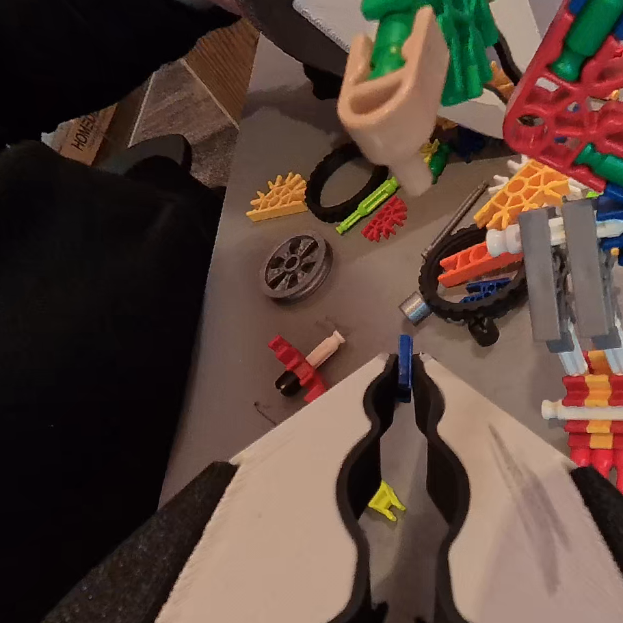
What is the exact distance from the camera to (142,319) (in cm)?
27.5

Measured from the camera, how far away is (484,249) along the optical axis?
208mm

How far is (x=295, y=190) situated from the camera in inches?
11.95

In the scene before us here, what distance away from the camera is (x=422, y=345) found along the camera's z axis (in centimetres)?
21.0

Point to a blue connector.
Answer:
[405,366]
